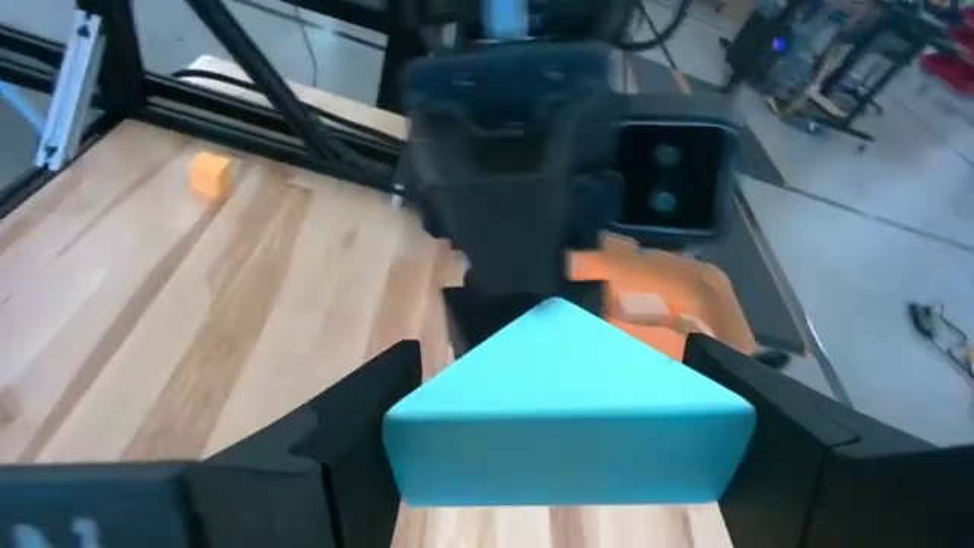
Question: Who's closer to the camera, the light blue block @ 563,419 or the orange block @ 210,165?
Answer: light blue block

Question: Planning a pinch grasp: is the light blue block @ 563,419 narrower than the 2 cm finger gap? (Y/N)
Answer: N

